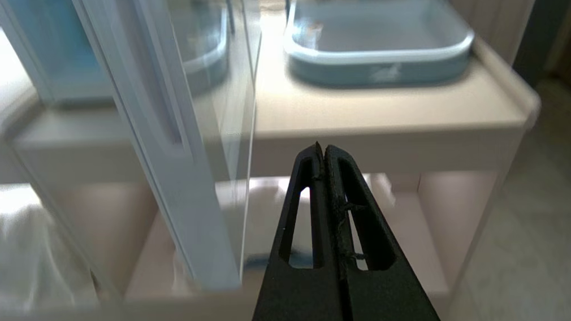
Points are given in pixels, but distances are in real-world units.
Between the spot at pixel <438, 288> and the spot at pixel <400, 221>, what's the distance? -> roughly 0.22 meters
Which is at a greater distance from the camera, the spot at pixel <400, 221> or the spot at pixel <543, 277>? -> the spot at pixel <543, 277>
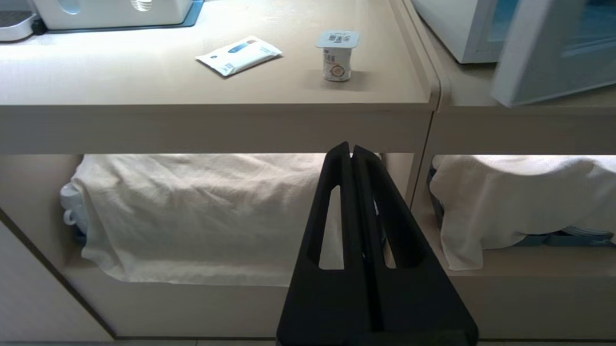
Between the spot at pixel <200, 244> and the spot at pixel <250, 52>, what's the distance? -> roughly 0.49 meters
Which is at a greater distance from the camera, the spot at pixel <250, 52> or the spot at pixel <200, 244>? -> the spot at pixel <200, 244>
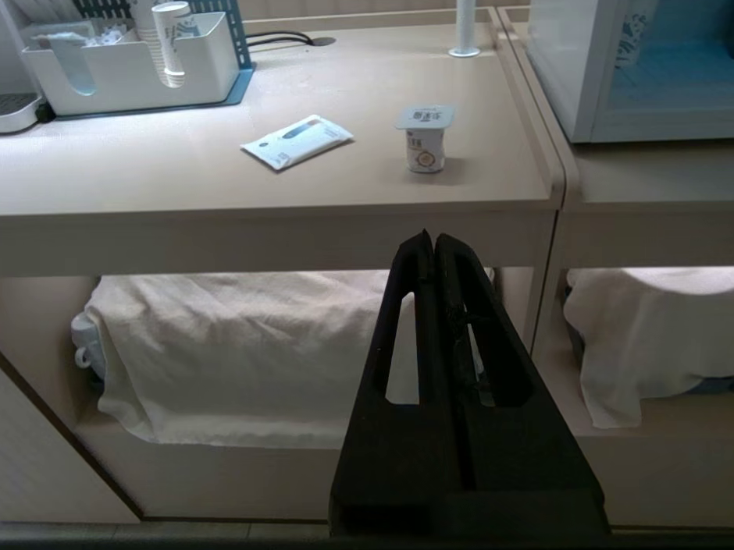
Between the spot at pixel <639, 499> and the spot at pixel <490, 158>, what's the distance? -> roughly 0.81 meters
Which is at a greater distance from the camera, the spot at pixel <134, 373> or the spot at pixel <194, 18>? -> the spot at pixel <134, 373>
